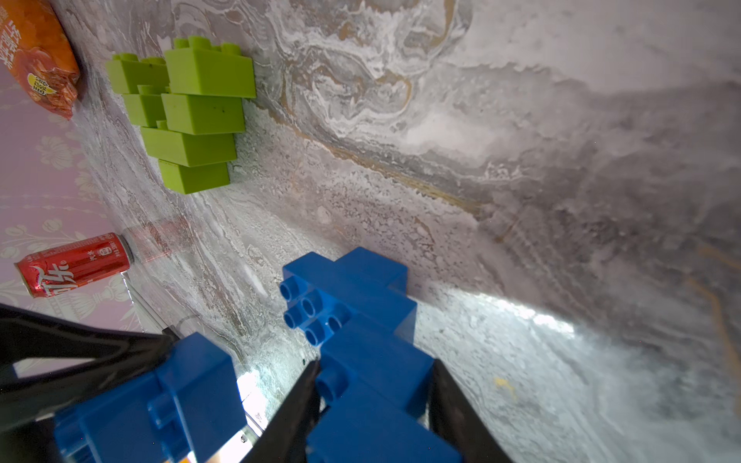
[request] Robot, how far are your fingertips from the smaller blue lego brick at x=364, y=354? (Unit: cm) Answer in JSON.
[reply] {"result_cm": 1.6}
